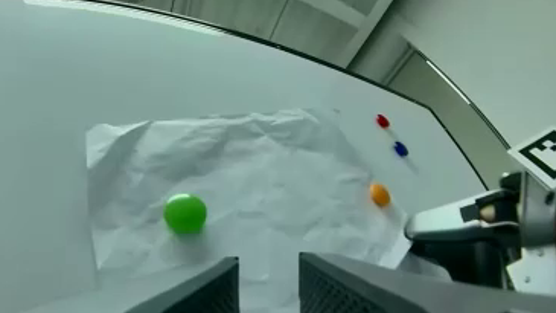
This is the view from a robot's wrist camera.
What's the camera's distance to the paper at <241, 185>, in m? 0.195 m
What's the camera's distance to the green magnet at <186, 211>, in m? 0.141 m
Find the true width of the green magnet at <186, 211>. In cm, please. 2.8 cm
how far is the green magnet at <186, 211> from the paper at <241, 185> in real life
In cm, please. 6.2 cm
